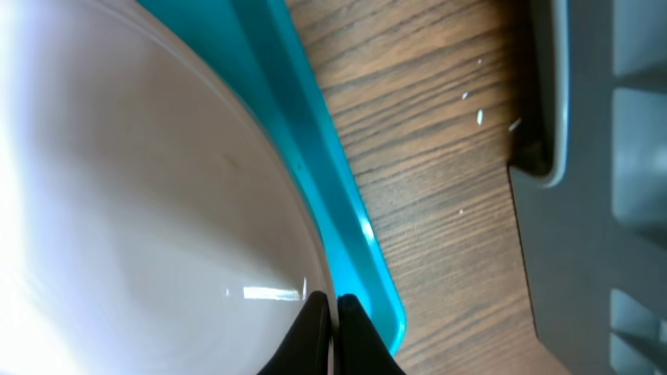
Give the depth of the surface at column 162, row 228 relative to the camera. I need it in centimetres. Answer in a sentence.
In camera coordinates, the surface at column 162, row 228 has a depth of 12.3 cm.
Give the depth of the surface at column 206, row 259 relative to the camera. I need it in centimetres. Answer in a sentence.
In camera coordinates, the surface at column 206, row 259 has a depth of 12.2 cm.
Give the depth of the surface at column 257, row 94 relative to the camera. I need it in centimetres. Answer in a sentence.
In camera coordinates, the surface at column 257, row 94 has a depth of 12.7 cm.
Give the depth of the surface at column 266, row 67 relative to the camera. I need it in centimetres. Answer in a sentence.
In camera coordinates, the surface at column 266, row 67 has a depth of 12.2 cm.
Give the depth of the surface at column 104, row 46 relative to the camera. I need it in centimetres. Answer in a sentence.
In camera coordinates, the surface at column 104, row 46 has a depth of 10.3 cm.
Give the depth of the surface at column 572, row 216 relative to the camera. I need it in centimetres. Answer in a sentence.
In camera coordinates, the surface at column 572, row 216 has a depth of 13.5 cm.
